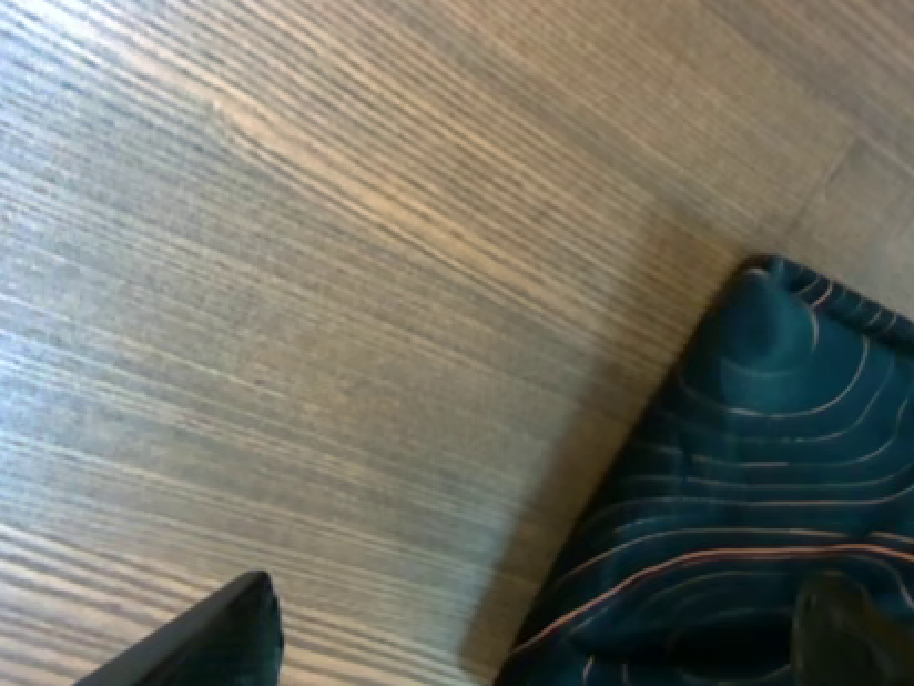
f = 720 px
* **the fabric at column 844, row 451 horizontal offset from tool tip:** 0.110 metres to the right
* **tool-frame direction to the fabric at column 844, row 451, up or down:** down
